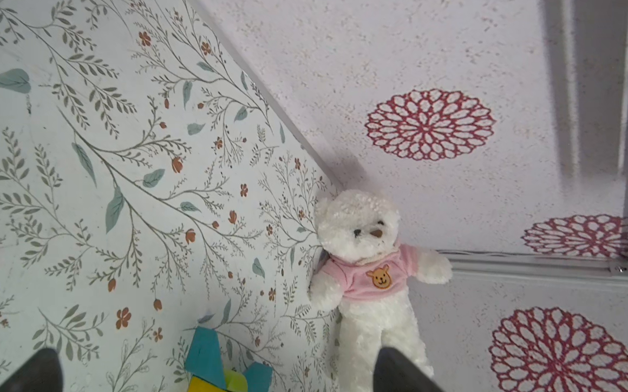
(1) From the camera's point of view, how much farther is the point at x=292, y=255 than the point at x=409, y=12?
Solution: That's about 12.8 centimetres.
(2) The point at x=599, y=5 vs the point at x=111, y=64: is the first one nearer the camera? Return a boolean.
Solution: False
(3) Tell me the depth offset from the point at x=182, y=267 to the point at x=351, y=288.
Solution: Close to 24.7 centimetres.
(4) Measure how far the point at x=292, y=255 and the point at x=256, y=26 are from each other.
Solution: About 31.4 centimetres.
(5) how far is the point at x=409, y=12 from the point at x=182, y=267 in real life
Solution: Somewhere around 37.1 centimetres.
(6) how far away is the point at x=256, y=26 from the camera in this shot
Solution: Estimated at 47.0 centimetres.
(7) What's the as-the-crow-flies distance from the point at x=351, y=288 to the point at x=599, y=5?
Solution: Approximately 43.1 centimetres.
